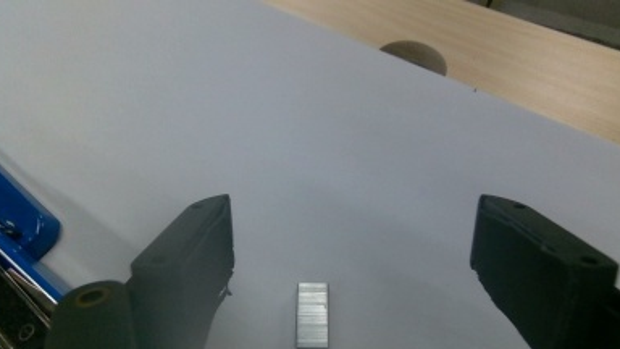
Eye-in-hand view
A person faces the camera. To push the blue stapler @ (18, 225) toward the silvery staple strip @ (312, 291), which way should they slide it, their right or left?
left
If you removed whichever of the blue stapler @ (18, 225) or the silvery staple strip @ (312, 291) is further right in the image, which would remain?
the blue stapler
